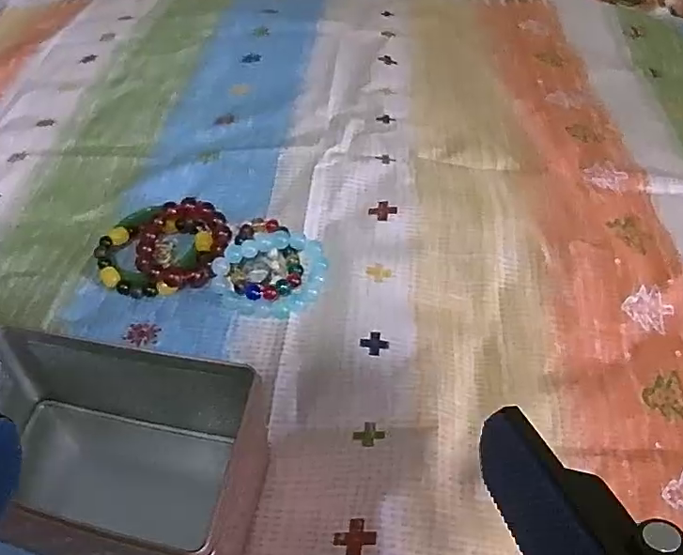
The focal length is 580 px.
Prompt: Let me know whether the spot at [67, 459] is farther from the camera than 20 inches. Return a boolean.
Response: False

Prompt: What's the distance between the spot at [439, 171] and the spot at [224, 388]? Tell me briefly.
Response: Somewhere around 10.0 inches.

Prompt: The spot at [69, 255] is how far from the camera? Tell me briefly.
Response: Depth: 14.9 inches.

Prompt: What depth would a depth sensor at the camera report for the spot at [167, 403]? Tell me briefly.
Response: 10.7 inches, roughly.

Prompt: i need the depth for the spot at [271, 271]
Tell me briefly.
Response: About 14.4 inches from the camera.

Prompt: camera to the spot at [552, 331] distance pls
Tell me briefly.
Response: 13.4 inches from the camera.

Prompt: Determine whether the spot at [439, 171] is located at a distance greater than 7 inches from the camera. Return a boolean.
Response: True

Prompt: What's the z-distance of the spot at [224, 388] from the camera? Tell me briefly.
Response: That's 10.1 inches.

